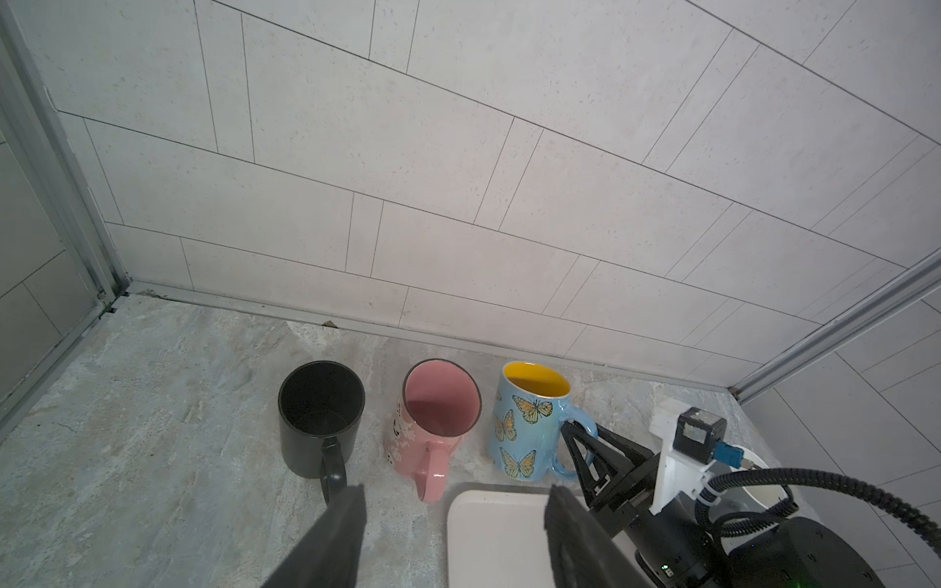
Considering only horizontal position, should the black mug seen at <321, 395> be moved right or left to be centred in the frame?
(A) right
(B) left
(A) right
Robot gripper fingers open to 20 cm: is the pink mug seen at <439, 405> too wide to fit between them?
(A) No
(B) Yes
(A) No
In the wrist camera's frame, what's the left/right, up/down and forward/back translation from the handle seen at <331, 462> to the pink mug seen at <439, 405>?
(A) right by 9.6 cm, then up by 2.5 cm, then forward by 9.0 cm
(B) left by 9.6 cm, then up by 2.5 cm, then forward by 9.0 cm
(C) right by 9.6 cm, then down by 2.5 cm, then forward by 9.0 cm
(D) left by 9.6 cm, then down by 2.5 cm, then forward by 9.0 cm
(A) right by 9.6 cm, then up by 2.5 cm, then forward by 9.0 cm
